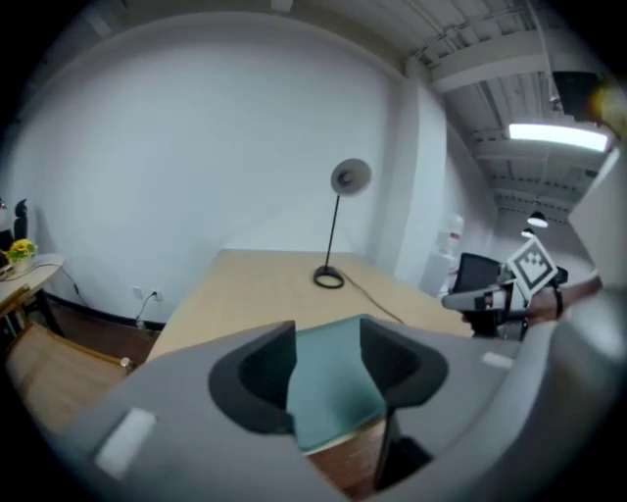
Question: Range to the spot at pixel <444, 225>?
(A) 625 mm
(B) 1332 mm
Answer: B

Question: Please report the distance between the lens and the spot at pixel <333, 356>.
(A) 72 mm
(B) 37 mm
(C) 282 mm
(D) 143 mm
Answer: C

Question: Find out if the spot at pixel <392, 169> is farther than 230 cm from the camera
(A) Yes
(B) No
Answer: B

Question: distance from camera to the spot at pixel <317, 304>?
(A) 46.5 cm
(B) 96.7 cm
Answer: A

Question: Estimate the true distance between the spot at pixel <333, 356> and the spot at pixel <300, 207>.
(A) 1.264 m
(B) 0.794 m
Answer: B

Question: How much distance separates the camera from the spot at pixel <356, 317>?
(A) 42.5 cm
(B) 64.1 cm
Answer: A

